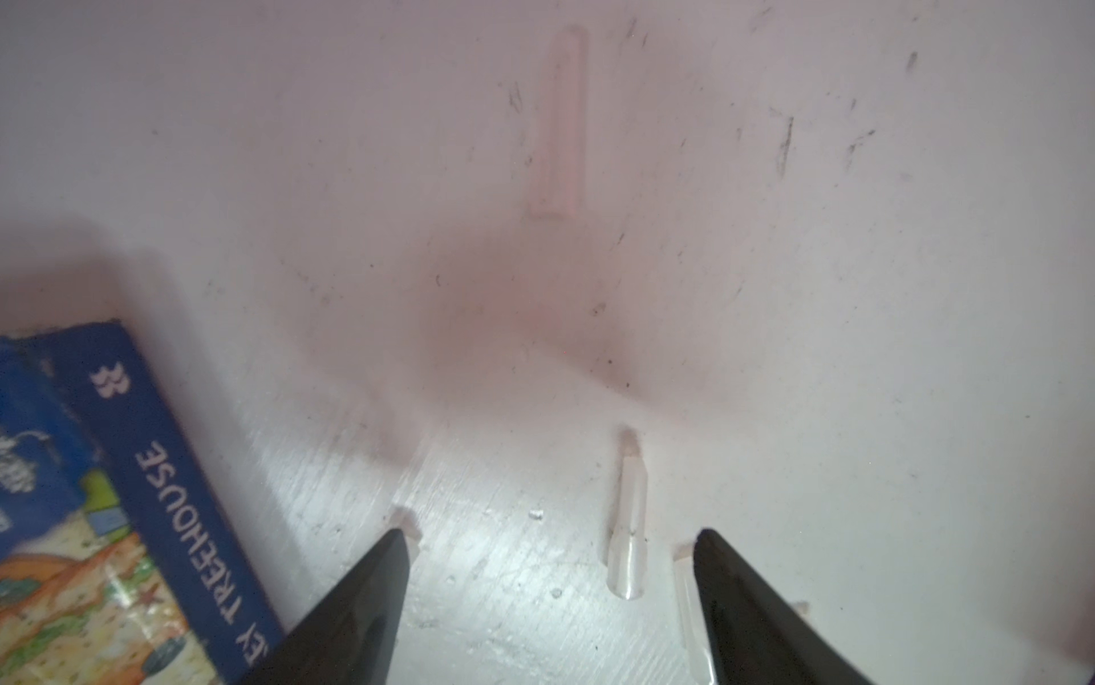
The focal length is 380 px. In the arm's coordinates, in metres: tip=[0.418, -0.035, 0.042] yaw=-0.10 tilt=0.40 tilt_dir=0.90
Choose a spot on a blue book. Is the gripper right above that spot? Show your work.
Blue book: pixel (134, 443)
Where the gripper would land: (529, 493)
Gap right in the picture ≈ -0.091 m
Gap up in the picture ≈ 0.029 m
Picture right, in the arm's axes = (cos(yaw), sin(yaw)) = (cos(-0.10), sin(-0.10)) = (0.995, -0.100)
Picture up, in the arm's axes = (-sin(yaw), cos(yaw)) = (0.100, 0.995)
Move = gap right × picture right + gap up × picture up = -0.091 × (0.995, -0.100) + 0.029 × (0.100, 0.995) = (-0.088, 0.038) m
Target = tip + move = (0.418, -0.035) + (-0.088, 0.038) = (0.330, 0.003) m
Distance to move = √((-0.088)² + 0.038²) = 0.096 m
Lined up (within 0.02 m)? 0.096 ≥ 0.02, so no
